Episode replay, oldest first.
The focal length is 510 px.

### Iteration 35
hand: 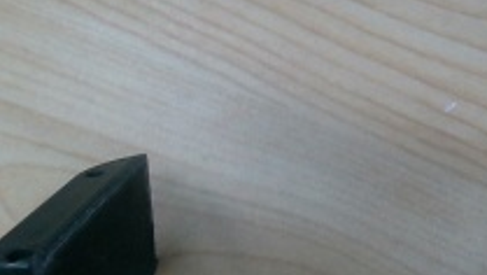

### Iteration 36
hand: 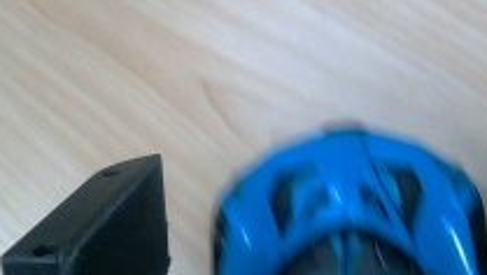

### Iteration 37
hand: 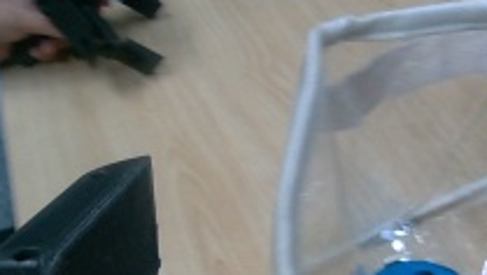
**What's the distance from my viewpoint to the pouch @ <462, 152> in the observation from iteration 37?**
Roughly 39.8 centimeters

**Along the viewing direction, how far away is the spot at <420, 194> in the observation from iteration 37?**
Roughly 37.4 centimeters

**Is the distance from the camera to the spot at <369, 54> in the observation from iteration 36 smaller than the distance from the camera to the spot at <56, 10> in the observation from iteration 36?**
Yes

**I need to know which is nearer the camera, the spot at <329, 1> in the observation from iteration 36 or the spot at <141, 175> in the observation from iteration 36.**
The spot at <141, 175> in the observation from iteration 36

